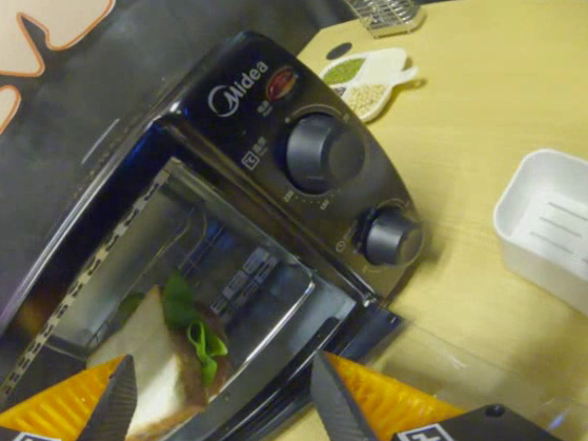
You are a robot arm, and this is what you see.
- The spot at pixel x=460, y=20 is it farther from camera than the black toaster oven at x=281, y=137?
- yep
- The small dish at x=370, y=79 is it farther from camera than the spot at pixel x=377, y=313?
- yep
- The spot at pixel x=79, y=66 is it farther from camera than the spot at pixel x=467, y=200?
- yep
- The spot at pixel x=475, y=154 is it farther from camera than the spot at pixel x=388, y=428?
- yep
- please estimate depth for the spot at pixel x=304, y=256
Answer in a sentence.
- The scene depth at the spot at pixel x=304, y=256 is 163 millimeters.
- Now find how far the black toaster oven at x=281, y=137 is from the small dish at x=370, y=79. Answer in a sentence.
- As the crow flies, the small dish at x=370, y=79 to the black toaster oven at x=281, y=137 is 353 millimeters.
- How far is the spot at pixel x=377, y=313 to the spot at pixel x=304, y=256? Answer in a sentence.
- The distance separating the spot at pixel x=377, y=313 and the spot at pixel x=304, y=256 is roughly 82 millimeters.
